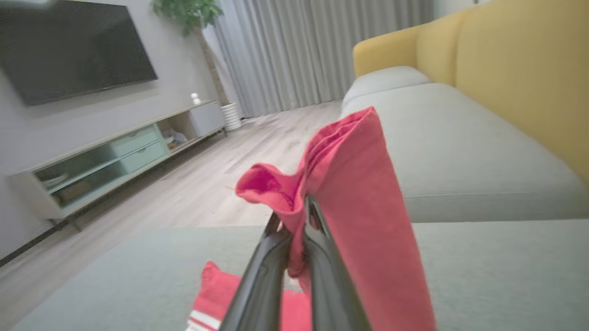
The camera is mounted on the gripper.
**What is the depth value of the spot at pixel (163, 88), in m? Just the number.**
2.563

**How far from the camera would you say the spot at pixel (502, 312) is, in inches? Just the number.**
7.4

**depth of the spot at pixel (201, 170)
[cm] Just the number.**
202.7

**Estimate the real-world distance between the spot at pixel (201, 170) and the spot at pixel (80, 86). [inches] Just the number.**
45.6

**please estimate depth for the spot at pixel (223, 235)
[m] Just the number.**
0.428

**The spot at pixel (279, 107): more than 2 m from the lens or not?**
yes

